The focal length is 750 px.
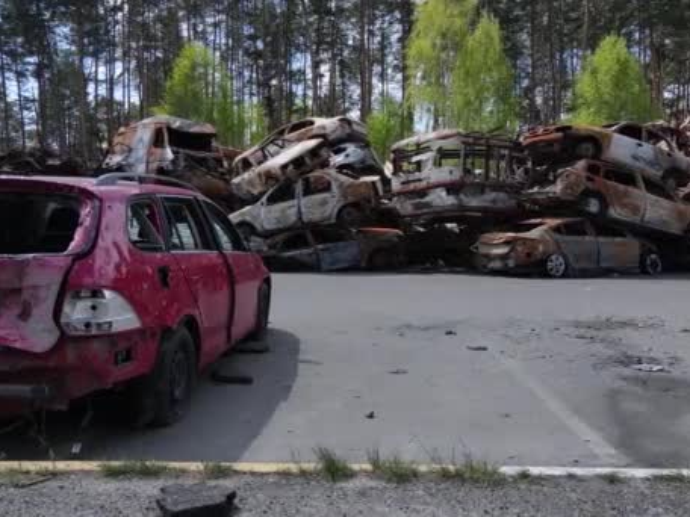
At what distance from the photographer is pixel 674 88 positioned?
186 feet

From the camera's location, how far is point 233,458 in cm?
441

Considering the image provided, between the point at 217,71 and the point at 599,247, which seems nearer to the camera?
the point at 599,247

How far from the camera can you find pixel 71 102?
182 feet

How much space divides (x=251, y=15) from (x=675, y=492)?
52706 mm

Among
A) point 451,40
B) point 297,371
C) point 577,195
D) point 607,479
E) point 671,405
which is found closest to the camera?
point 607,479

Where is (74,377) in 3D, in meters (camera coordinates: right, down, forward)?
(-1.47, 0.65, 3.99)

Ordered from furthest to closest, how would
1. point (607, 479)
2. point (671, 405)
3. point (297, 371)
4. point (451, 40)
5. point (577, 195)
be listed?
point (451, 40), point (577, 195), point (297, 371), point (671, 405), point (607, 479)

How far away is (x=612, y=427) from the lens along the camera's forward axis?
5109 millimetres

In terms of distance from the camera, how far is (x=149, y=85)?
51.4m

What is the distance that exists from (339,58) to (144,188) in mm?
49324

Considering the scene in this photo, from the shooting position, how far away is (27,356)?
3920 mm

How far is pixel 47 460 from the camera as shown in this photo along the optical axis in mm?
4217

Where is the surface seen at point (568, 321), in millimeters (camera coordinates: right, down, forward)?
(2854, 805, 9700)

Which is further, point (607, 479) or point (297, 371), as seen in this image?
point (297, 371)

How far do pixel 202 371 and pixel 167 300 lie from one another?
4.18 ft

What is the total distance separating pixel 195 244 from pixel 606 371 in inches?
150

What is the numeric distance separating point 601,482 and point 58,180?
3529 mm

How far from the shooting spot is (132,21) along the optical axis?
51.6 meters

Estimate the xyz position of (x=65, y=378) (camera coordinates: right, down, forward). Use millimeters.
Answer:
(-1510, 651, 3975)

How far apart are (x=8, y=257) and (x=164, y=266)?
101cm

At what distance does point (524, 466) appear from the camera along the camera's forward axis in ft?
13.8
